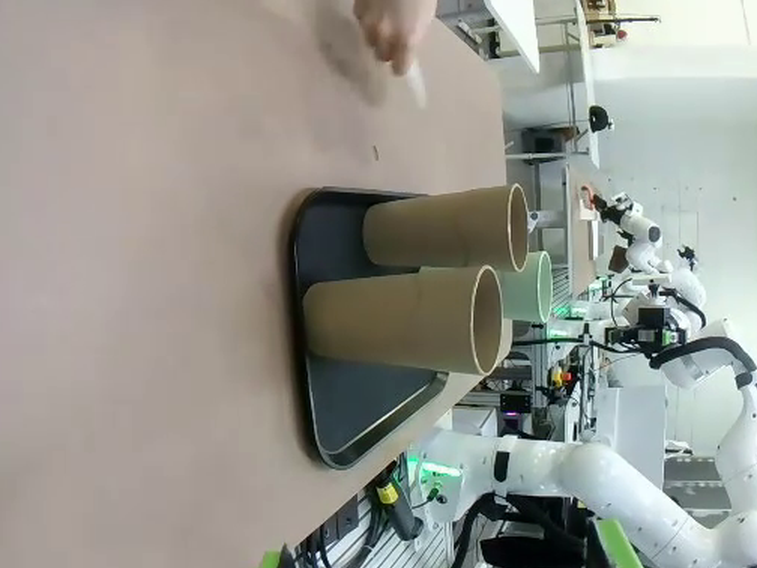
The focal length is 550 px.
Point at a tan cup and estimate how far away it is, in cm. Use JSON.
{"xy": [473, 227], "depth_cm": 48.3}
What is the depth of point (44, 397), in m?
0.223
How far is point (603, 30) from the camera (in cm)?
386.6
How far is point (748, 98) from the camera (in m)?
3.884
